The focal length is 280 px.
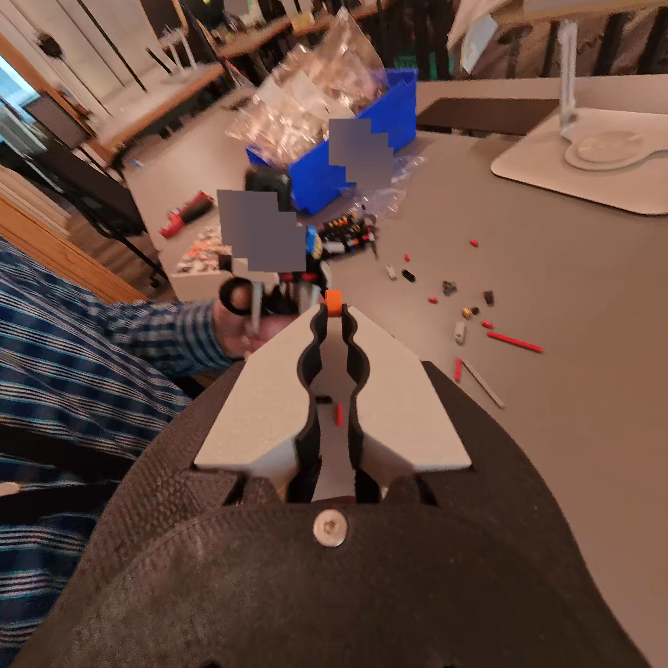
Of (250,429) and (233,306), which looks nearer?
(250,429)

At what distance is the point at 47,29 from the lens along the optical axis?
4.32m

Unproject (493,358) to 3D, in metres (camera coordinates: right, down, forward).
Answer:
(0.157, 0.024, 0.276)

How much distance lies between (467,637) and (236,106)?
173.9 centimetres

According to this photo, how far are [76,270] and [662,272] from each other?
908 millimetres

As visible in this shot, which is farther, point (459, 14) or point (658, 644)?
point (459, 14)

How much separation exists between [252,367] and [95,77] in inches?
302.12

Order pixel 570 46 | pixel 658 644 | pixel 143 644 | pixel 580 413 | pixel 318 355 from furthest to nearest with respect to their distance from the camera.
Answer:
pixel 570 46 > pixel 580 413 > pixel 658 644 > pixel 318 355 > pixel 143 644

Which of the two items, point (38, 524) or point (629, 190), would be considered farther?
point (629, 190)

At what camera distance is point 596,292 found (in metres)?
0.27

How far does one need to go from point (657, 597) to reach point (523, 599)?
0.24 m

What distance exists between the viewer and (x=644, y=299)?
0.838 ft

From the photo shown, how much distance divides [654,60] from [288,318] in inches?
87.44

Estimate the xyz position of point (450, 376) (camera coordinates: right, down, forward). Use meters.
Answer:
(0.117, 0.043, 0.282)

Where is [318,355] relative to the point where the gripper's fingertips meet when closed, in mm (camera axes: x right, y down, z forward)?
(-6, 23, -48)

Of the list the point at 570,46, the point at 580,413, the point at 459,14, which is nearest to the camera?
the point at 580,413

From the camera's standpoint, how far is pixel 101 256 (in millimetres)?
3086

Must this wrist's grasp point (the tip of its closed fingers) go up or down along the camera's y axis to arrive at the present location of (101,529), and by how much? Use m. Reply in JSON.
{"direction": "down", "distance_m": 0.051}

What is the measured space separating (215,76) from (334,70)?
1485 millimetres

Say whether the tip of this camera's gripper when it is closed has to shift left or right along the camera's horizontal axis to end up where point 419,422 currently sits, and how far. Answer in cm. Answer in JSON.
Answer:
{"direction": "right", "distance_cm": 2.2}

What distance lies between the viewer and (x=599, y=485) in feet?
0.66

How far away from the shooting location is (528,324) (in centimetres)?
28.1

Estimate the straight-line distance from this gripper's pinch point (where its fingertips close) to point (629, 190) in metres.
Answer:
0.40

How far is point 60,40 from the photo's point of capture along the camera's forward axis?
4.42 m

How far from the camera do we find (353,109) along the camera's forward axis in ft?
1.59

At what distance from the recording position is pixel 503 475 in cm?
6.2

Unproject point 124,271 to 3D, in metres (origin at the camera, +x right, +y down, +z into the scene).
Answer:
(-1.944, -0.580, 2.603)
